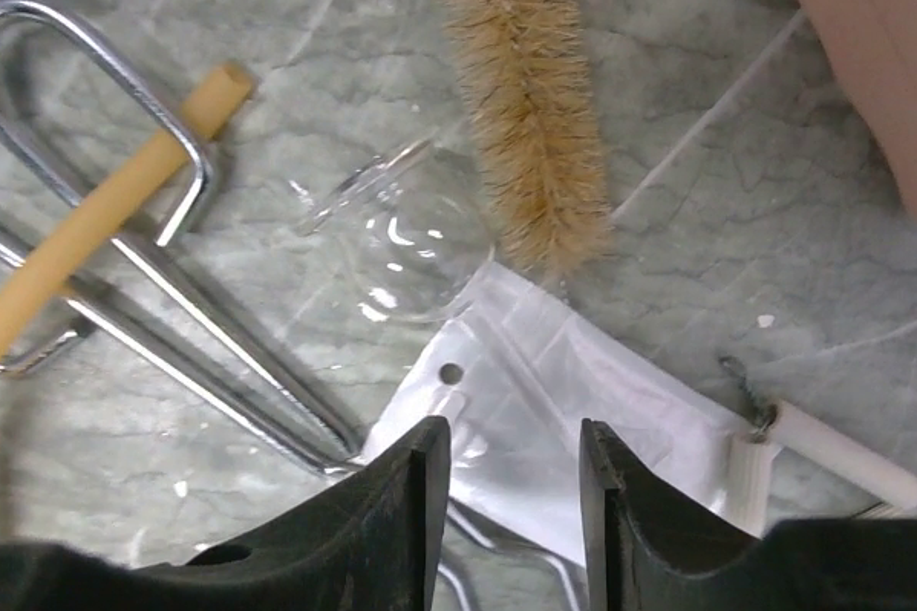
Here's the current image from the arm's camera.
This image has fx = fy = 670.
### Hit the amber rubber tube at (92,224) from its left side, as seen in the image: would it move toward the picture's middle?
yes

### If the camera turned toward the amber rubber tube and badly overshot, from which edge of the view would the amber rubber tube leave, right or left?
right

